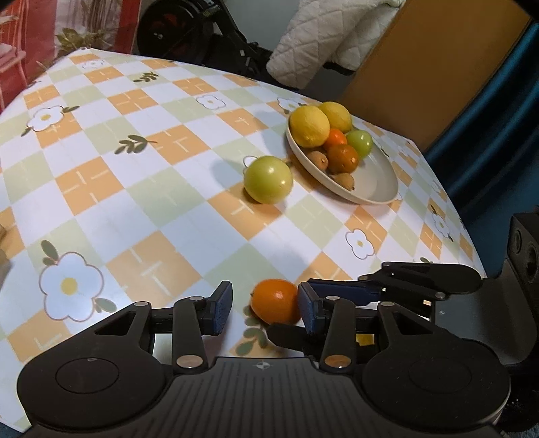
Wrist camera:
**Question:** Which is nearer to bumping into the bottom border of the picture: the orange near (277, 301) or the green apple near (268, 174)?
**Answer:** the orange

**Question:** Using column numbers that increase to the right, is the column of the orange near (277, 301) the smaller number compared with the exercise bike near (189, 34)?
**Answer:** no

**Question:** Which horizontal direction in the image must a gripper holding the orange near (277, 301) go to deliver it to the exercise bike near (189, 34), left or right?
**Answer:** left

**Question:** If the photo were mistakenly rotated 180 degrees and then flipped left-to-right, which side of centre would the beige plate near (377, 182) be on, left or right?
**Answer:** right

